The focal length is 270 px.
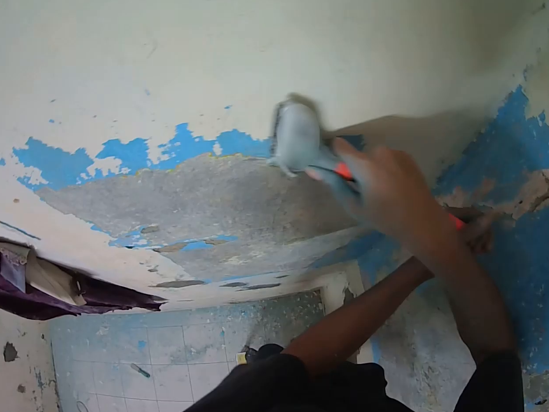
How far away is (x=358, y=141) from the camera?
29.2cm

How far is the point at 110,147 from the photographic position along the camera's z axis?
222 millimetres

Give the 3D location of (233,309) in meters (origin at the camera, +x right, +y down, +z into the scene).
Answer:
(-0.293, 0.759, 1.871)

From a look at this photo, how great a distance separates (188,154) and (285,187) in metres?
0.153

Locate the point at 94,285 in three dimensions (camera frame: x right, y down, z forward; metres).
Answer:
(-0.586, 0.259, 0.715)

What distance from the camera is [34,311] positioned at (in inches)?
30.92

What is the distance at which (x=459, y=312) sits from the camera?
0.863 feet

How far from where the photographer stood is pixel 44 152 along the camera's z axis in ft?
0.639

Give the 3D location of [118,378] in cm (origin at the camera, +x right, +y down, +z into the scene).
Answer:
(-121.4, 138.3, 156.5)

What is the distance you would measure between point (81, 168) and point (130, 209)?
0.117m

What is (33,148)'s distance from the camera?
18.2 centimetres

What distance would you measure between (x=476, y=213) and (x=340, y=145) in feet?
0.706

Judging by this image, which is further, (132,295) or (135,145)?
(132,295)

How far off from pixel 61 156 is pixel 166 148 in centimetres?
11.6

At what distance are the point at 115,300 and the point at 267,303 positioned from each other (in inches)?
47.91

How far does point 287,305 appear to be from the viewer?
186.5cm

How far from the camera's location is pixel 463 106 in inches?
10.04

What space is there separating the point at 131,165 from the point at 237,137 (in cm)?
11.6

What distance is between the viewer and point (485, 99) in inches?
9.46
